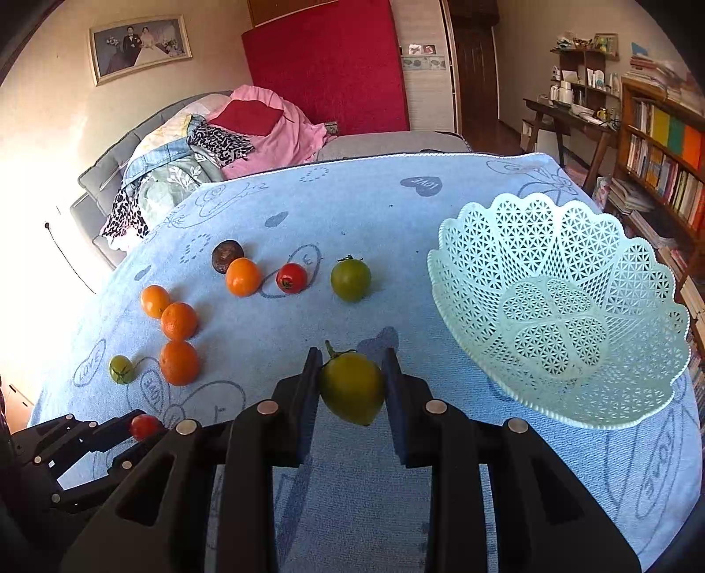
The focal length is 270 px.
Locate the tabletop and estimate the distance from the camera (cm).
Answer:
(397, 212), 32.3 cm

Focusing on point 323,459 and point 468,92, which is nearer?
point 323,459

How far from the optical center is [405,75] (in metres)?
2.350

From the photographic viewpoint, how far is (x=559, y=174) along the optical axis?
349 millimetres

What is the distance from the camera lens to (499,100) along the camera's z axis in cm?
355.7

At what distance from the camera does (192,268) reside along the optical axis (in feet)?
1.037

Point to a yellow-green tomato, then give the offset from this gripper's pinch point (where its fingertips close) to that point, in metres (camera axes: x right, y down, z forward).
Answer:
[351, 387], offset (0.000, 0.002, -0.028)

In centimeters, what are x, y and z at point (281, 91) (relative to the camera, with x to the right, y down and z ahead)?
(-80.3, -236.1, 252.9)

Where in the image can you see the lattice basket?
[560, 309]

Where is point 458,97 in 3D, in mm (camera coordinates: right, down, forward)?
(1305, -2294, 2448)

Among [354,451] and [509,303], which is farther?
[509,303]

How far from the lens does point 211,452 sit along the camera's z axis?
0.204ft

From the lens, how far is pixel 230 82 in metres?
2.157

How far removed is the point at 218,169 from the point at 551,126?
2.788 metres

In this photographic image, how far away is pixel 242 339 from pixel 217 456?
171mm

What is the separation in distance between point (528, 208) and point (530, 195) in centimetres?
1.2

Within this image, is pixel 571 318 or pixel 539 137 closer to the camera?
pixel 571 318

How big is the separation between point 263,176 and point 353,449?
54.3 centimetres

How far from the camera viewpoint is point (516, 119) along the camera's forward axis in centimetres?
301.0

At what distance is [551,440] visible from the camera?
11.4 centimetres
